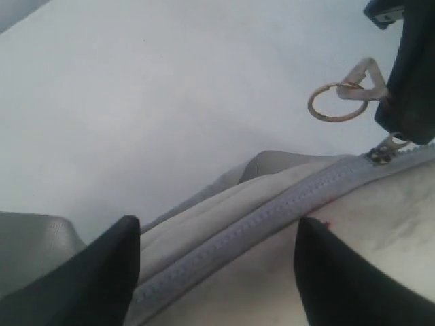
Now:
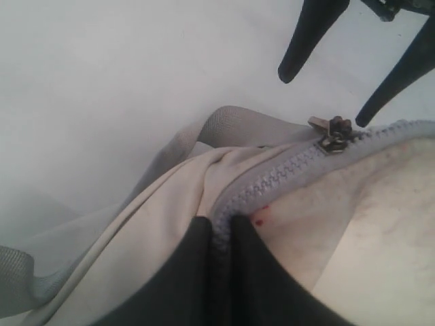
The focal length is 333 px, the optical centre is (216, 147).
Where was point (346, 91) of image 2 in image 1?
[344, 134]
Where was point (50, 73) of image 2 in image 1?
[84, 141]
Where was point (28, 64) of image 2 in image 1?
[66, 136]
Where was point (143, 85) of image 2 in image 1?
[161, 144]
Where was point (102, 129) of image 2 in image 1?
[128, 186]
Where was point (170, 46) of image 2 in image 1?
[182, 109]
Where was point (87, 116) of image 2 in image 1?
[115, 176]
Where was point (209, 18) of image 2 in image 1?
[215, 82]
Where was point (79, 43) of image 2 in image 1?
[106, 115]
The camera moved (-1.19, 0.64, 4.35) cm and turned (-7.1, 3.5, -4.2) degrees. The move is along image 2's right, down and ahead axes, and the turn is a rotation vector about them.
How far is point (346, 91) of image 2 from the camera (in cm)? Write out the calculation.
Match in image 1: (344, 134)
Lens distortion: small
Without the rotation = (344, 134) rotated by (7.1, -3.5, 4.2) degrees = (324, 102)
Parallax in x = 324 - 346 = -22 px
Pixels from centre = 324 - 216 = 108 px
Depth = (focal length × move right - pixels from centre × move ahead) / parallax = (333 × (-1.19) - 108 × 4.35) / (-22) = (-396.27 - 469.8) / (-22) = -866.07 / (-22) = 39.4 cm
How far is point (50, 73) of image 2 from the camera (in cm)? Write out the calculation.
Match in image 1: (84, 141)
Lens distortion: small
Without the rotation = (84, 141) rotated by (7.1, -3.5, 4.2) degrees = (60, 88)
Parallax in y = 88 - 73 = 15 px
Pixels from centre = 88 - 147 = -59 px
Depth = (focal length × move down - pixels from centre × move ahead) / parallax = (333 × 0.64 - (-59) × 4.35) / 15 = (213.12 - (-256.65)) / 15 = 469.77 / 15 = 31.3 cm
